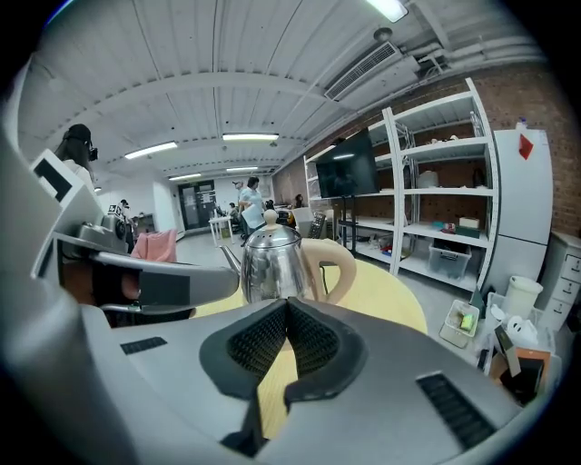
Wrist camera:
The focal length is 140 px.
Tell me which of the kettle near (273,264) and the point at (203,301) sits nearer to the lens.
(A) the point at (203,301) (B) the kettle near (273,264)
A
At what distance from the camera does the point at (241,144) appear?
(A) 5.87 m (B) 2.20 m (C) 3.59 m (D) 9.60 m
C
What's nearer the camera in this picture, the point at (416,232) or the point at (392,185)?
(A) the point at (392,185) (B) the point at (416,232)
B
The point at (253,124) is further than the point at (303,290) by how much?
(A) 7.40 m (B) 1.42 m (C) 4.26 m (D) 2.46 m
D
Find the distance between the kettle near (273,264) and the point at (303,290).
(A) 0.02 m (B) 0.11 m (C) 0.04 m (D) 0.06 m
D
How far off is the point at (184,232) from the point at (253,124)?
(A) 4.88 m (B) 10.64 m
A
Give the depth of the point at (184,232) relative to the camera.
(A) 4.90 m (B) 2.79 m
A
